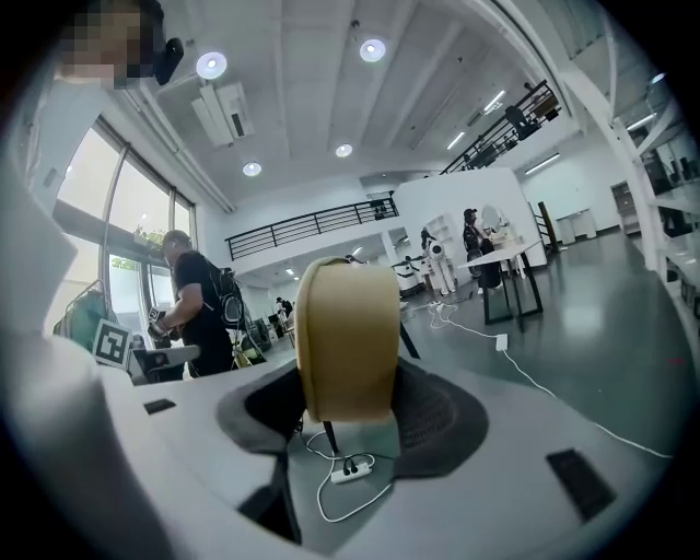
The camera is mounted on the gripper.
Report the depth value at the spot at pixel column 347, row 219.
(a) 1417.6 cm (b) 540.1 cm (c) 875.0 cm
(b) 540.1 cm
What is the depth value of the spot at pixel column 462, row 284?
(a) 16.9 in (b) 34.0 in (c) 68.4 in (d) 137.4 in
(d) 137.4 in
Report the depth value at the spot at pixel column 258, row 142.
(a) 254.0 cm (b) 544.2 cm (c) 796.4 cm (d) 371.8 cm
(d) 371.8 cm
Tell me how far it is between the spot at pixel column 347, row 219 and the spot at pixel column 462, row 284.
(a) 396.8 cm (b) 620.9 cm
(a) 396.8 cm
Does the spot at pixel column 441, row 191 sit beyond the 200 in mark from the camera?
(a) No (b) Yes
(a) No
